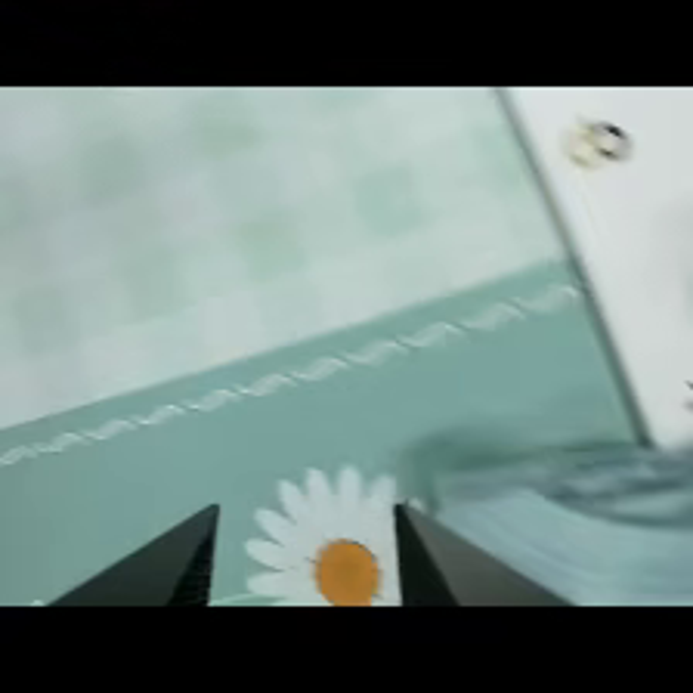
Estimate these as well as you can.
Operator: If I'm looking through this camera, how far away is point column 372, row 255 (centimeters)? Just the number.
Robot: 43.3
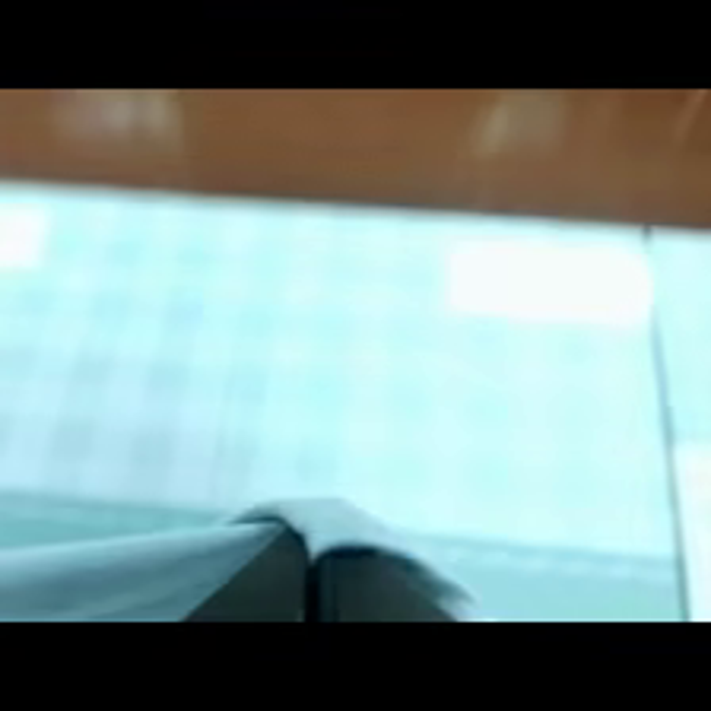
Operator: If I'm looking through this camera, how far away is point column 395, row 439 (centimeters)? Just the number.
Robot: 68.0
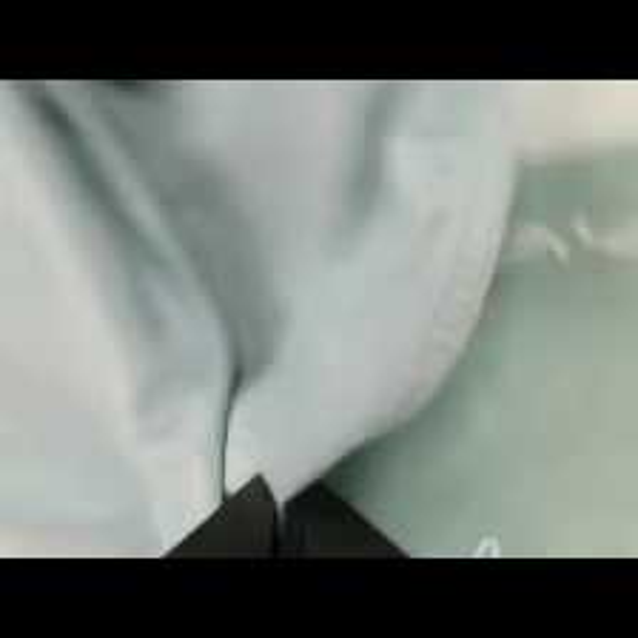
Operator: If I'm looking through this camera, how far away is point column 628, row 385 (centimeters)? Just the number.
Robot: 18.3
